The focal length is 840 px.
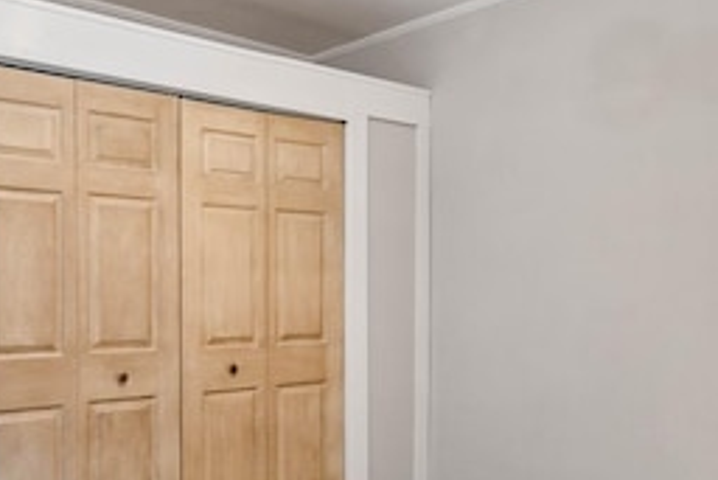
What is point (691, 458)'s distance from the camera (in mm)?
3373

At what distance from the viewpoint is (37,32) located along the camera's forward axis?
119 inches

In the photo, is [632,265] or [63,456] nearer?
[63,456]

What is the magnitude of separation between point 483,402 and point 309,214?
123 cm

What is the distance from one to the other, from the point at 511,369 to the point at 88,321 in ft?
6.47

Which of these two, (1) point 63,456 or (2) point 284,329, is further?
(2) point 284,329

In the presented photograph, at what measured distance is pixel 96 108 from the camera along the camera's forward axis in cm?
320

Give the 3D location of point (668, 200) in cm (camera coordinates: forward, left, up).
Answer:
(355, -121, 13)

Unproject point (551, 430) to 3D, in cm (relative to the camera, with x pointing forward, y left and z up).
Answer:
(380, -85, -87)

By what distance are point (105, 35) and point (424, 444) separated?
8.13 feet

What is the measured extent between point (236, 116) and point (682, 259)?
1.92 m

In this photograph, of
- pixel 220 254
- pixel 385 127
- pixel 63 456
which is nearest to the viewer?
pixel 63 456

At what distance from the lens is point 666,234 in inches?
139

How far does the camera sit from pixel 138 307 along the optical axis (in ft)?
10.8

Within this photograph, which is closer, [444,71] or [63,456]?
[63,456]

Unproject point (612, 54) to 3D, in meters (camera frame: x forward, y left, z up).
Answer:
(3.76, -1.03, 0.75)

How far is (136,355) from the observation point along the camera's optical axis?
3.25 m

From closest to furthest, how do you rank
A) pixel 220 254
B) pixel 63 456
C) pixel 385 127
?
pixel 63 456
pixel 220 254
pixel 385 127

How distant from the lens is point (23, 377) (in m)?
2.91

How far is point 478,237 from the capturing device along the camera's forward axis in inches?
165

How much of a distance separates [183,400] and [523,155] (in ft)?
6.29

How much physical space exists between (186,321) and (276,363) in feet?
1.70

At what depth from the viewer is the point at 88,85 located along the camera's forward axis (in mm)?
3175
